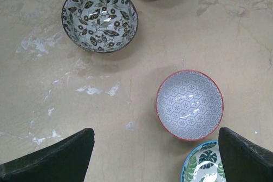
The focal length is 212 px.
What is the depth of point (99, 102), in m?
0.366
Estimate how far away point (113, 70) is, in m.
0.381
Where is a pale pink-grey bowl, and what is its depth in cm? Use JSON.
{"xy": [189, 105], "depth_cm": 37.3}
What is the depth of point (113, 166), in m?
0.355
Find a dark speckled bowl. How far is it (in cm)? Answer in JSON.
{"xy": [99, 18], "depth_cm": 37.7}
